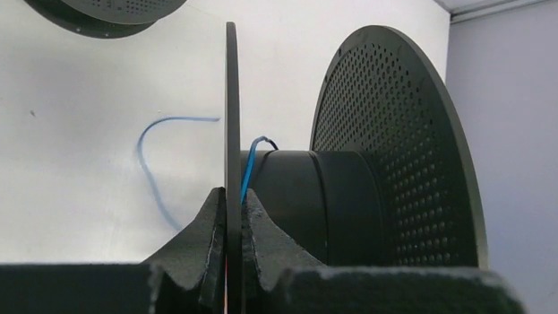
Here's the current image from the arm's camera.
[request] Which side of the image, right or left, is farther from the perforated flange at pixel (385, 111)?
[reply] left
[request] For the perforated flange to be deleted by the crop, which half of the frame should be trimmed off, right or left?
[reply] right
